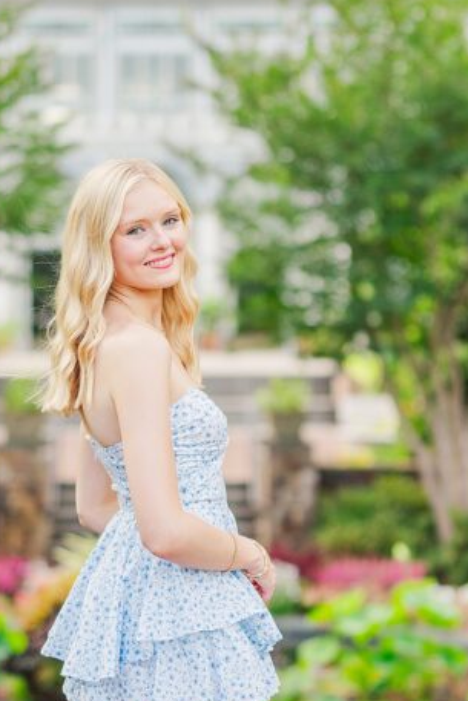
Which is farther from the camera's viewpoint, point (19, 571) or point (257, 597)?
point (19, 571)

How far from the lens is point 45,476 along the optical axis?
18.6 m

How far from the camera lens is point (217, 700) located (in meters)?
3.40

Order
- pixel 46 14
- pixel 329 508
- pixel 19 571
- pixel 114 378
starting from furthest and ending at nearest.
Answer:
pixel 46 14
pixel 329 508
pixel 19 571
pixel 114 378

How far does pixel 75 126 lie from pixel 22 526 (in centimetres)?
2493

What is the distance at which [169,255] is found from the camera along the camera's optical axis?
3.54 m

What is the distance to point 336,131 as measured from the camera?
15700 millimetres

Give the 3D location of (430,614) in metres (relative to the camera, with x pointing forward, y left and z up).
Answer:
(11.02, -1.19, -1.60)

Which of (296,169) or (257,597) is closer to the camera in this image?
(257,597)

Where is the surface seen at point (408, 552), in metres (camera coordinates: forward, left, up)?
(15.94, -1.54, -1.78)

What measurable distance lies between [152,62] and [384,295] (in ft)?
91.1

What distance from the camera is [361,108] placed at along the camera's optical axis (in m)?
15.6

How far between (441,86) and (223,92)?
2801mm

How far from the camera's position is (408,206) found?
1603cm

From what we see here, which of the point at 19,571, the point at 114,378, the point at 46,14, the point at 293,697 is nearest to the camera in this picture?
the point at 114,378

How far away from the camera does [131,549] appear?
138 inches

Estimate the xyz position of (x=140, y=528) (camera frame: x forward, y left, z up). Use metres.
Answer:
(3.35, 0.17, -0.33)

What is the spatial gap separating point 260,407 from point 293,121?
529 centimetres

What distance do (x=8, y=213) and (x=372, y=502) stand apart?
14.3 feet

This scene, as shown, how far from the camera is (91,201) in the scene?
3.52 metres

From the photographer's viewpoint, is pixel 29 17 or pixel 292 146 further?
pixel 29 17

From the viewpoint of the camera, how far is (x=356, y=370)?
3048cm

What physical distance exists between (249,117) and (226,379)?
11.2 m
